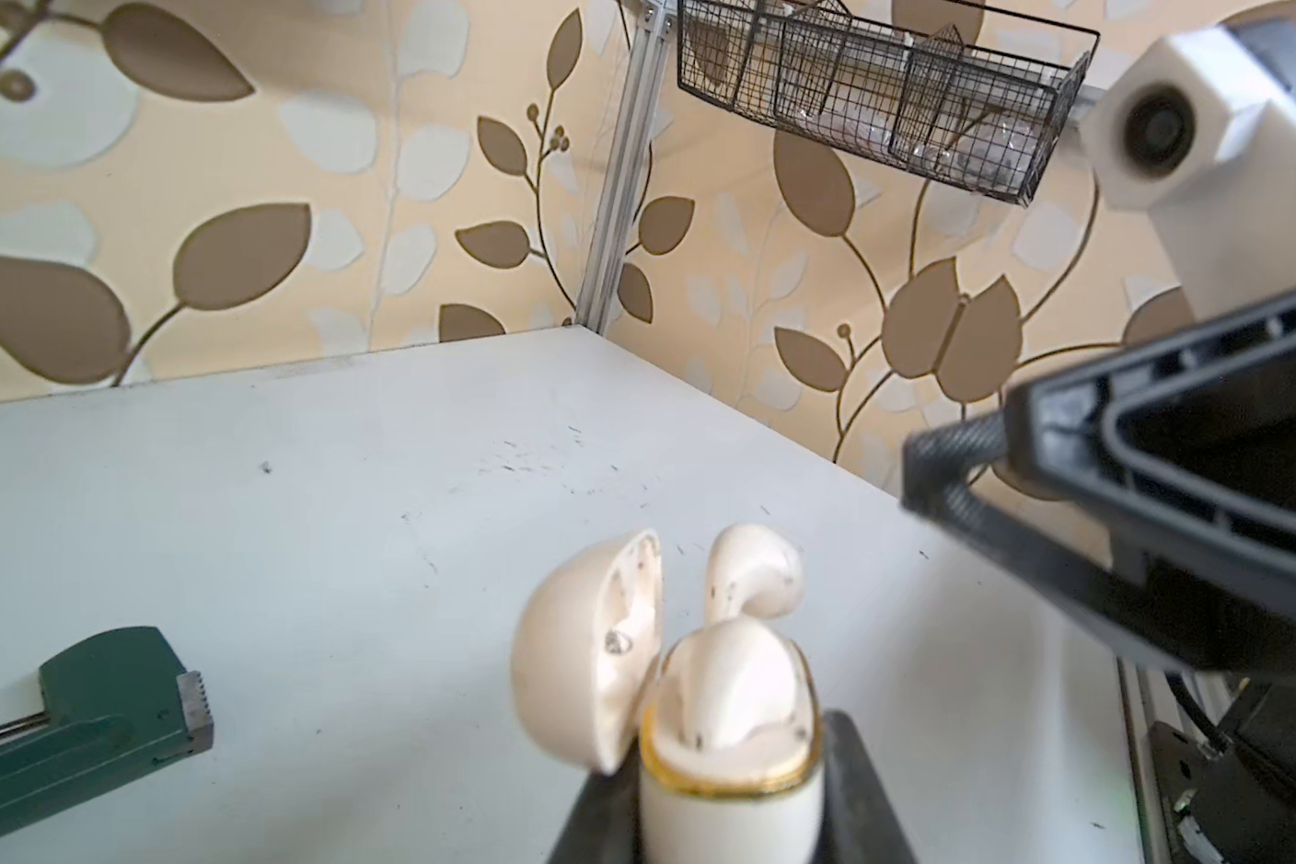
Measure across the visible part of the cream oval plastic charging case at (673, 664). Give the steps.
Real size ≈ 3.9 cm
Opposite edges: (511, 674), (803, 657)
Apparent size = sqrt((803 - 511)^2 + (674 - 657)^2) = 292 px
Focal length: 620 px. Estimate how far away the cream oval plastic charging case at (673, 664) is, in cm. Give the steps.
Depth = focal length * real size / apparent size = 620 * 3.9 / 292 = 8.3 cm
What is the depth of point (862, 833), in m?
0.065
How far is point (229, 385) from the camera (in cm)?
47.5
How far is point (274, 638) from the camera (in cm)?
30.3
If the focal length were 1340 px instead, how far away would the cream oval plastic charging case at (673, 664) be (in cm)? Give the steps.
Depth = focal length * real size / apparent size = 1340 * 3.9 / 292 = 17.9 cm
